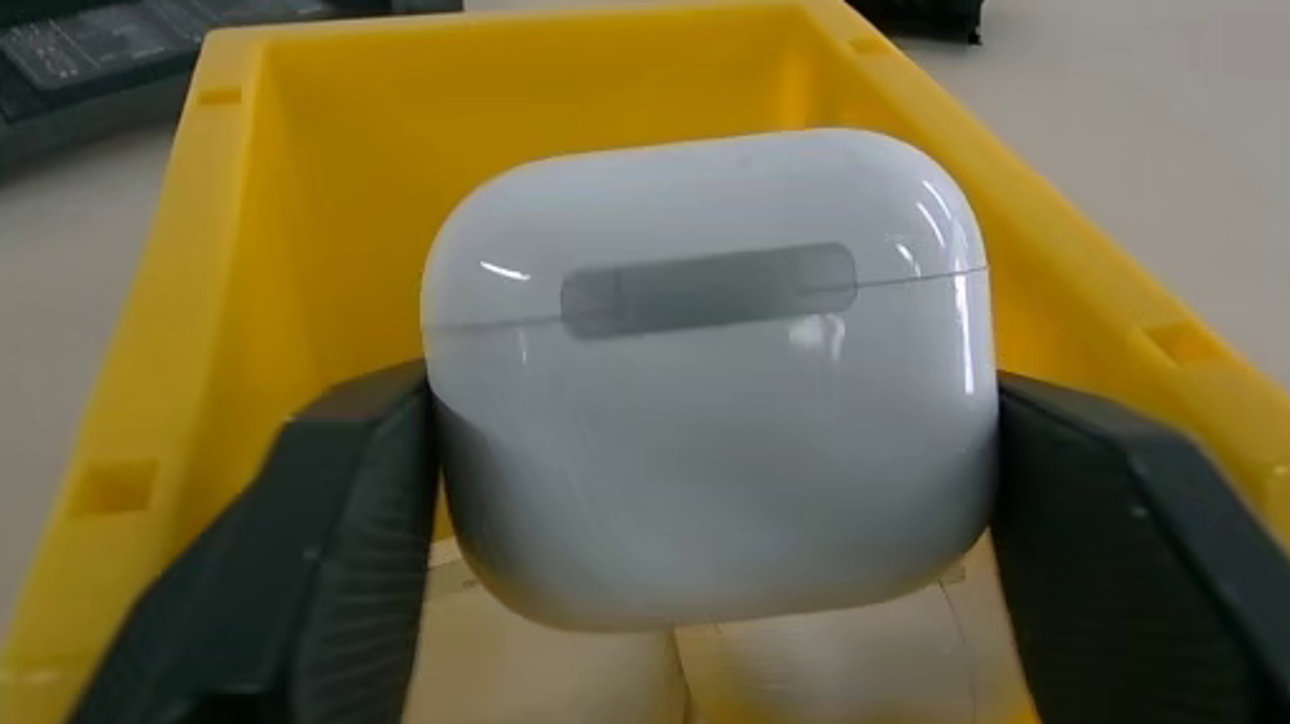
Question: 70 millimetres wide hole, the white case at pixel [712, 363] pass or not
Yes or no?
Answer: yes

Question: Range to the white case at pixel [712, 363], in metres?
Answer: Somewhere near 0.089 metres.

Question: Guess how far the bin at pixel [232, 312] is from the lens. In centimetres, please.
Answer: Depth: 12.9 centimetres.

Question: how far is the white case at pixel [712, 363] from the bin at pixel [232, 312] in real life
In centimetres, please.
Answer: I get 7.2 centimetres.

